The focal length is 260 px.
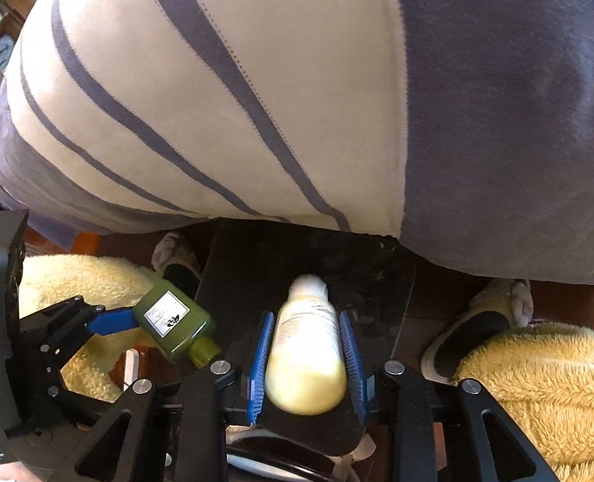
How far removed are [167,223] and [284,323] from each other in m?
0.206

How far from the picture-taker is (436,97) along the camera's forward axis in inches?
1.97

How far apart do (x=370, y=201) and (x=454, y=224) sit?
0.045 meters

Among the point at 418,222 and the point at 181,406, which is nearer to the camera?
the point at 181,406

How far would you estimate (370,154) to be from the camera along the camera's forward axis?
3.34 inches

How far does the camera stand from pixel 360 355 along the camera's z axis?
0.268 feet

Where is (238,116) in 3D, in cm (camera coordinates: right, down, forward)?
(-1.9, -4.0, 7.6)

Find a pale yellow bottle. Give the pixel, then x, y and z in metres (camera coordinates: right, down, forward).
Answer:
(306, 346), at (0.003, 0.038, 0.090)

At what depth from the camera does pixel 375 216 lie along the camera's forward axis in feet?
0.484

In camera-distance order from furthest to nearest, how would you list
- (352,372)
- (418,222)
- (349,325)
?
(418,222) > (349,325) > (352,372)

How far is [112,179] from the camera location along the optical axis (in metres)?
0.127

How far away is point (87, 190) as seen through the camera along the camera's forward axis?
0.141 meters

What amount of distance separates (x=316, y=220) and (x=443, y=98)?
13.7 cm

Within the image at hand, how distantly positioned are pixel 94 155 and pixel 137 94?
0.063m

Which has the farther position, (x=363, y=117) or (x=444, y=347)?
(x=444, y=347)

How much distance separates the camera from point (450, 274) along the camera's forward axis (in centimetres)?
36.8

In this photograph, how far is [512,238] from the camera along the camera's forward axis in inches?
4.01

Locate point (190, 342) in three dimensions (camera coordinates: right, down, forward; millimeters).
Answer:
(-65, 61, 140)
